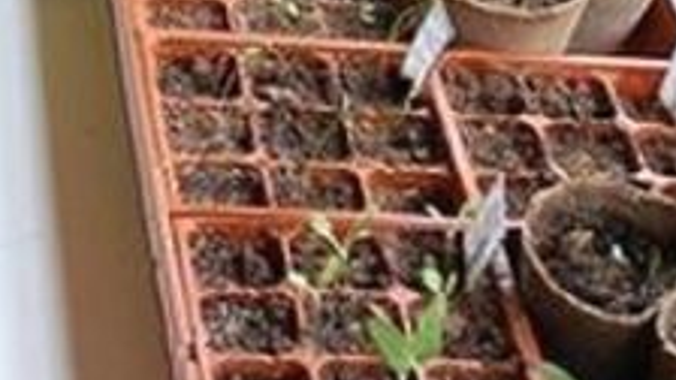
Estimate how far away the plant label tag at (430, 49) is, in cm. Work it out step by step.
Edge pixels: (440, 0), (407, 99)
Actual span ~ 5.6 cm
Span in pixels = sqrt((440 - 407)**2 + (99 - 0)**2) = 104 px
Focal length ~ 2630 px
Distance from the camera = focal length * actual span / span in pixels = 2630 * 5.6 / 104 = 141.6 cm
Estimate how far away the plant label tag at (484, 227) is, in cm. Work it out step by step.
Edge pixels: (497, 177), (469, 289)
Actual span ~ 5.5 cm
Span in pixels = sqrt((497 - 469)**2 + (289 - 177)**2) = 115 px
Distance from the camera = focal length * actual span / span in pixels = 2630 * 5.5 / 115 = 125.8 cm
